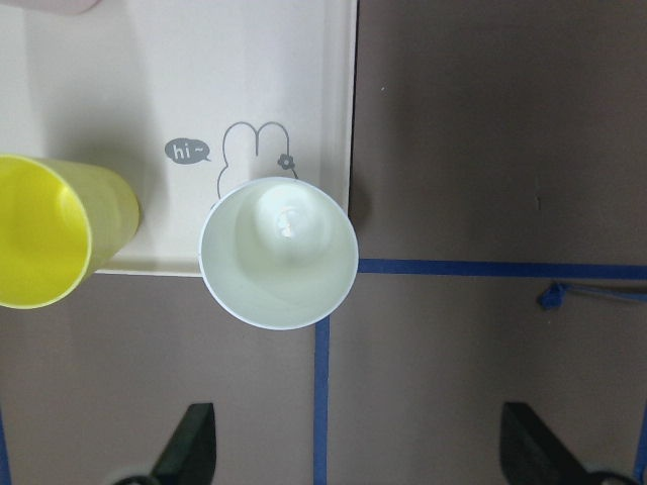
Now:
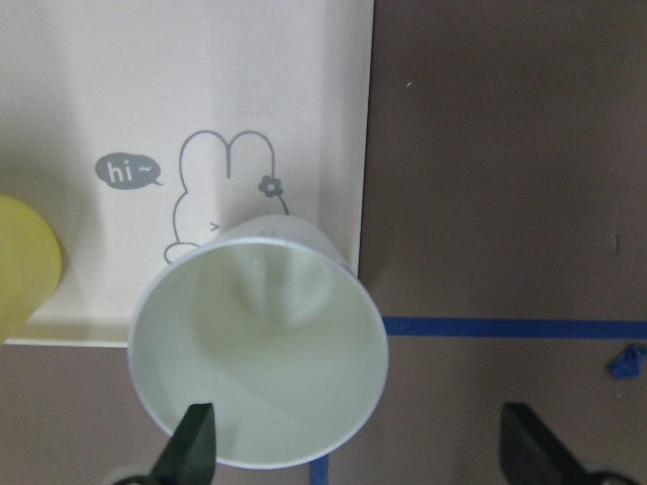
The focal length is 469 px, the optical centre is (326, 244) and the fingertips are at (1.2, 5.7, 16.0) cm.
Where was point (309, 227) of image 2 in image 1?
[313, 187]
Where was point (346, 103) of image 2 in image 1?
[338, 102]
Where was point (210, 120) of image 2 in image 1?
[245, 115]
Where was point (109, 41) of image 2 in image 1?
[178, 64]
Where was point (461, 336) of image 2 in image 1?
[426, 274]
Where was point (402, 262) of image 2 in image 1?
[380, 216]
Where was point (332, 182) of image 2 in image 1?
[328, 157]
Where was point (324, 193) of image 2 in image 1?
[323, 166]
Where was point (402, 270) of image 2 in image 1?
[380, 223]
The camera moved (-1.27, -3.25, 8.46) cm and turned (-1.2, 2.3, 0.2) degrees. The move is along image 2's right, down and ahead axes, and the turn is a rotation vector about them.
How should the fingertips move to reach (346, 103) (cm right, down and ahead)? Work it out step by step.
Same point in image 1: (338, 102)
Lens distortion: small
With the camera's turn undone = (338, 102) rotated by (1.2, -2.3, -0.2) degrees = (319, 91)
Disparity in x = 319 - 346 = -27 px
Pixels from centre = 319 - 326 = -7 px
Depth = (focal length * move right - pixels from centre * move ahead) / disparity = (469 * (-1.27) - (-7) * 8.46) / (-27) = (-595.63 - (-59.22)) / (-27) = -536.41 / (-27) = 19.9 cm
Right of the camera = (x - centre x) * depth / focal length = (346 - 326) * 19.9 / 469 = 0.8 cm
Down from the camera = (y - centre y) * depth / focal length = (103 - 244) * 19.9 / 469 = -6.0 cm
Offset = (right, down, depth) - fingertips = (0.8, -6.0, 19.9) - (1.2, 5.7, 16.0) = (-0.4, -11.7, 3.9) cm
Between the fingers? no
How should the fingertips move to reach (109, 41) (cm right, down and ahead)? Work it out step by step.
Same point in image 1: (178, 64)
Lens distortion: small
With the camera's turn undone = (178, 64) rotated by (1.2, -2.3, -0.2) degrees = (155, 51)
Disparity in x = 155 - 109 = 46 px
Pixels from centre = 155 - 326 = -171 px
Depth = (focal length * move right - pixels from centre * move ahead) / disparity = (469 * (-1.27) - (-171) * 8.46) / 46 = (-595.63 - (-1446.66)) / 46 = 851.03 / 46 = 18.5 cm
Right of the camera = (x - centre x) * depth / focal length = (109 - 326) * 18.5 / 469 = -8.6 cm
Down from the camera = (y - centre y) * depth / focal length = (41 - 244) * 18.5 / 469 = -8.0 cm
Offset = (right, down, depth) - fingertips = (-8.6, -8.0, 18.5) - (1.2, 5.7, 16.0) = (-9.8, -13.7, 2.5) cm
Between the fingers? no
